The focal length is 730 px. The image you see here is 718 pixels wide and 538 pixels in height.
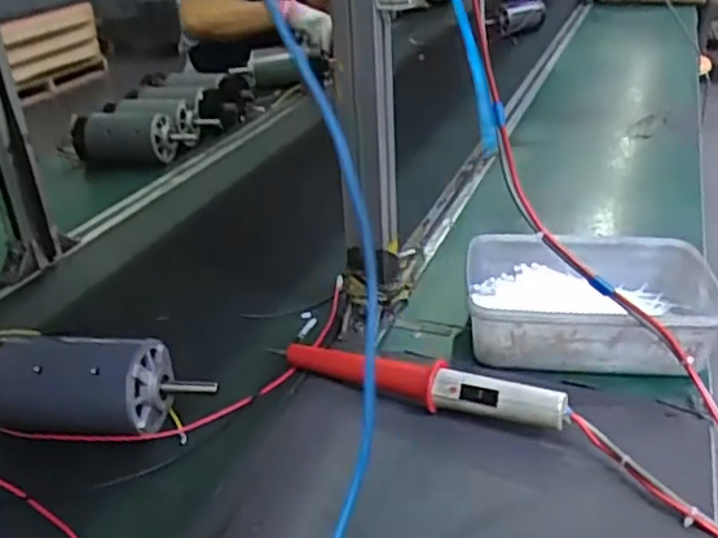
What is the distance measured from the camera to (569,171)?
1.222m

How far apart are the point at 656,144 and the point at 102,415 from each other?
1.005 meters

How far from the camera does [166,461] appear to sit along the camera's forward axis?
579 mm

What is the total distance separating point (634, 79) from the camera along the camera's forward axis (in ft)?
5.933

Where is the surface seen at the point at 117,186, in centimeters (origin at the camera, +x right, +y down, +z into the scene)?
(-43.3, -14.7, 130.9)

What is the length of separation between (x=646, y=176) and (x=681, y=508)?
33.12 inches

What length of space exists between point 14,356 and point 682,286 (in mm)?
620

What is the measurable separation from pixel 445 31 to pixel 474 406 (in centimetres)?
144.5

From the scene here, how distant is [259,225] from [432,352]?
0.590 m

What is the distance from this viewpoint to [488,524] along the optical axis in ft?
1.661

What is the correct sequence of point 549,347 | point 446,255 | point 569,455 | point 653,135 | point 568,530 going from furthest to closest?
point 653,135 > point 446,255 > point 549,347 > point 569,455 > point 568,530

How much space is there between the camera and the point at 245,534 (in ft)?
1.677

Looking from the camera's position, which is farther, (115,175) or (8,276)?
(115,175)

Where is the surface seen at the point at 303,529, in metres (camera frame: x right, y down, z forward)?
(-0.039, 0.181, 0.508)

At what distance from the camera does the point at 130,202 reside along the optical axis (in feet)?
3.741

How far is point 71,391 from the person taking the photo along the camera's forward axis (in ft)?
1.932

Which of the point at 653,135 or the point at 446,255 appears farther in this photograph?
the point at 653,135

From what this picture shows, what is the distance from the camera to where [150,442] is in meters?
0.596

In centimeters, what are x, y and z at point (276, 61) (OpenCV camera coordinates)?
(-19.4, -48.7, 171.4)

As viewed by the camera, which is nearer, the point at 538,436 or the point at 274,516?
the point at 274,516

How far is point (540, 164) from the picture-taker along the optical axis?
119.1 centimetres

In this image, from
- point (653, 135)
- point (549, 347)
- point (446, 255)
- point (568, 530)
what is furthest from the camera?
point (653, 135)

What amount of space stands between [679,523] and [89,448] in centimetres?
44.8
